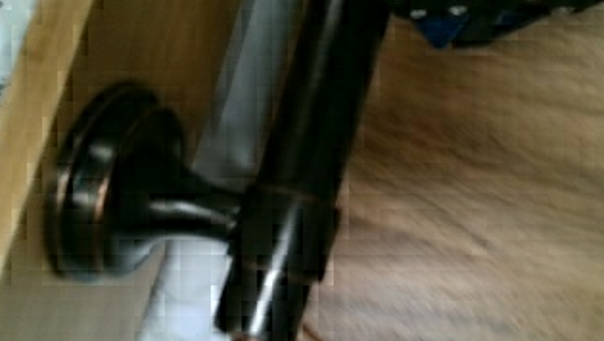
Estimate the real-world distance between point (428, 246) and point (311, 313). Roughly is fine. About 5 centimetres.
If you measured straight from point (238, 104) to point (432, 269) with a ruler, what would you get? Roughly is fine. About 10 centimetres, straight-line.
How far is point (263, 45) from point (503, 87)? Roughly is fine. Just about 10 centimetres.
nearer the camera? point (432, 269) or point (238, 104) Point (432, 269), it seems.
Where along the depth axis is point (359, 190), counting from the camera? Roughly is fine. Approximately 22 centimetres.
i need the depth for point (503, 87)
Roughly is fine. About 21 centimetres.
Depth check: which is nearer the camera, point (428, 246) or point (263, 45)? Point (428, 246) sits closer.
